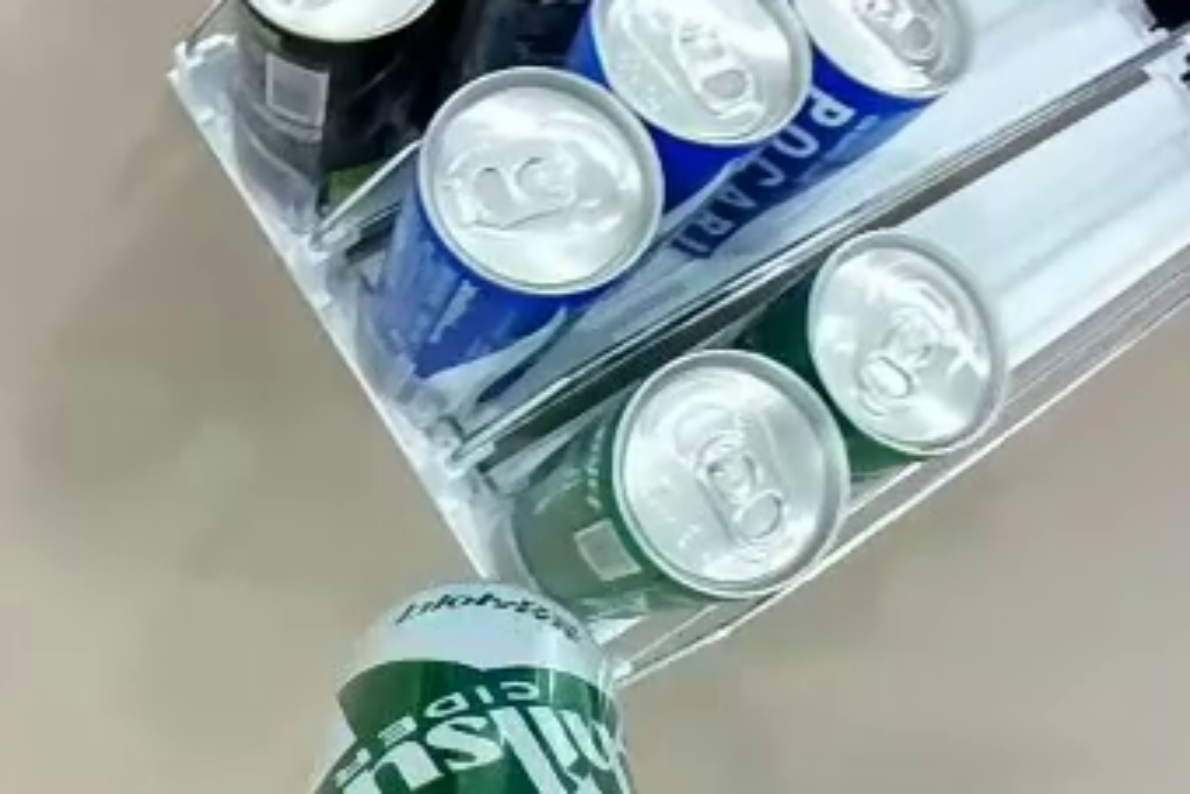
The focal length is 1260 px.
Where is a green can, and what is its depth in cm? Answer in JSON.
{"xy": [698, 494], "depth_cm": 25.4}
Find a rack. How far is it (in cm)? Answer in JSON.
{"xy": [1079, 173], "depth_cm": 42.9}
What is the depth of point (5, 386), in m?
0.375
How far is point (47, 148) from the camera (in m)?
0.383
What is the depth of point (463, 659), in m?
0.172
